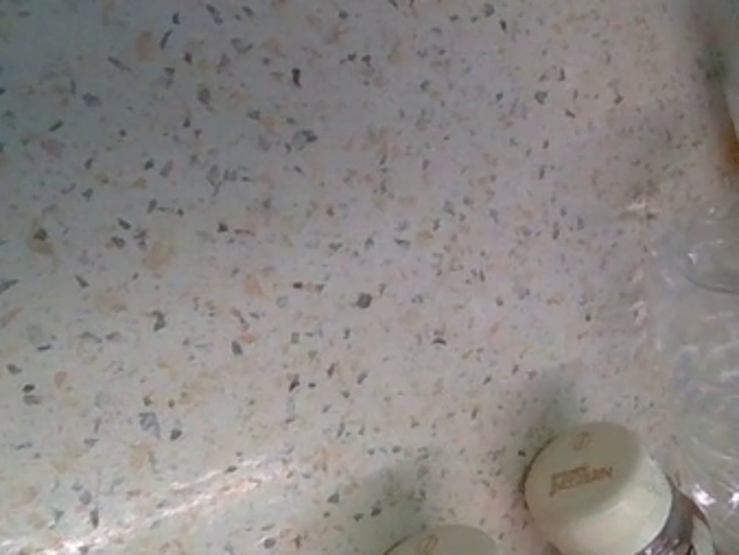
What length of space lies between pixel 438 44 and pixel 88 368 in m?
0.099

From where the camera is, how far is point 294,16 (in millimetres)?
161

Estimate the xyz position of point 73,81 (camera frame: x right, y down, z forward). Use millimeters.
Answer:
(-48, -32, 136)

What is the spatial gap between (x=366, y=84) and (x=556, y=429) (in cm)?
10.6

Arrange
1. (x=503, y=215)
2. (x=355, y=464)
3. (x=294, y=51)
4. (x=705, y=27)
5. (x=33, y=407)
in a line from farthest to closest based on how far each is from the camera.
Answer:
(x=705, y=27)
(x=503, y=215)
(x=355, y=464)
(x=294, y=51)
(x=33, y=407)

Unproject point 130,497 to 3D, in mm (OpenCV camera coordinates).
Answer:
(-42, 38, 151)

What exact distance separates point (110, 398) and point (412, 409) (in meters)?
0.070

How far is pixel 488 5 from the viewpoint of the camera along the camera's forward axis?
7.56 inches

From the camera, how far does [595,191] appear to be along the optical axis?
0.224 metres

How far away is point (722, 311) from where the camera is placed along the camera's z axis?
20.3cm

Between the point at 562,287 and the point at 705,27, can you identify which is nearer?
the point at 562,287

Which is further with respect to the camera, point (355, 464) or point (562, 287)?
point (562, 287)

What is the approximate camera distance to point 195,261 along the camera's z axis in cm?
15.4

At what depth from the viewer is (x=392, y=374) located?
0.186 meters

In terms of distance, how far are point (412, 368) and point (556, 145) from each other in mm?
69

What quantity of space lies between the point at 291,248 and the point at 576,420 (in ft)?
0.340

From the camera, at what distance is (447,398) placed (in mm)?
197

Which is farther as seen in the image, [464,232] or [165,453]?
[464,232]

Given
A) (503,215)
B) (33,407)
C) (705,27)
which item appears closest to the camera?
(33,407)

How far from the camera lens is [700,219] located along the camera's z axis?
248 millimetres

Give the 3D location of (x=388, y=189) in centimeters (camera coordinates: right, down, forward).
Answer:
(0.4, -1.9, 18.0)

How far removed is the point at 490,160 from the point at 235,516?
0.316 feet

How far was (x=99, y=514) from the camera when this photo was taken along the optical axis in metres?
0.148
